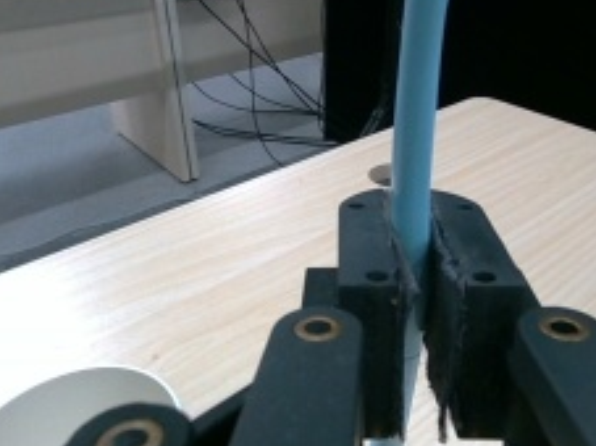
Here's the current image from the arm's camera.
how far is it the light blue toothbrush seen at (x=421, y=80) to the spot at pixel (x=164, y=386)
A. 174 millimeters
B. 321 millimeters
A
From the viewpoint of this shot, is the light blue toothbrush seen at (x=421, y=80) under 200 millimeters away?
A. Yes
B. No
A
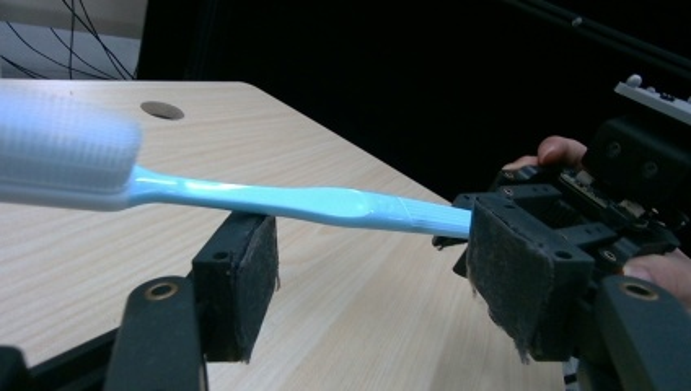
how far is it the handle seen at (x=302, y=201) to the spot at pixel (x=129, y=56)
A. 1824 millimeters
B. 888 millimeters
A
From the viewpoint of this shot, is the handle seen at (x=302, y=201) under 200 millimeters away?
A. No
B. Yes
B
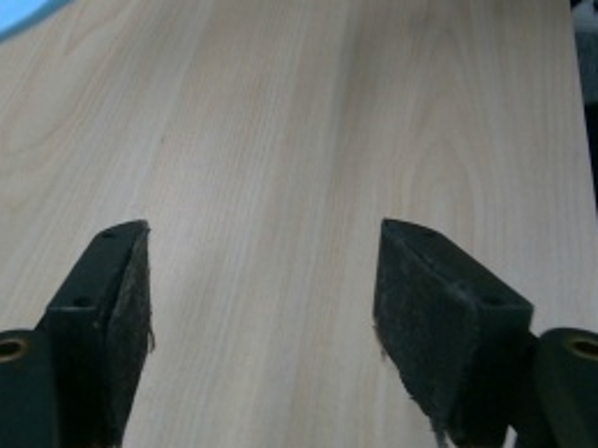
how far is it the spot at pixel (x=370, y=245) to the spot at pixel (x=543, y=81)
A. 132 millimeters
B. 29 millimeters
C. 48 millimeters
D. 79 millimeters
A
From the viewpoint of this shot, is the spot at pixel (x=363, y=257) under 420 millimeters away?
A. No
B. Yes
B
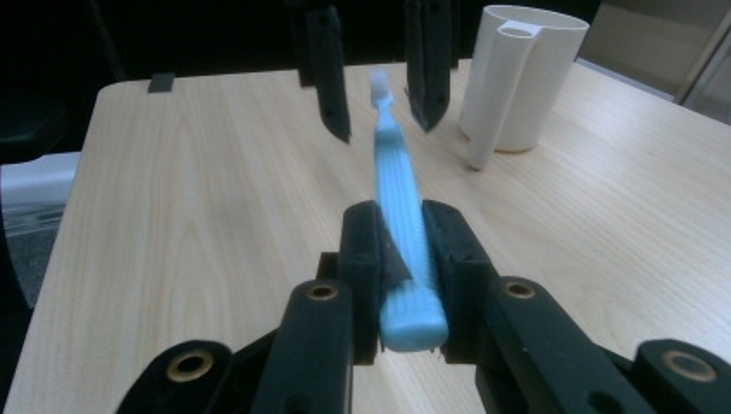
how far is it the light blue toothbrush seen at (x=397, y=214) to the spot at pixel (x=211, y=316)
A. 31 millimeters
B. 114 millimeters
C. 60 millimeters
B
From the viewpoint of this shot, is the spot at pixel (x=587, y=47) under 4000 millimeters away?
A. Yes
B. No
A
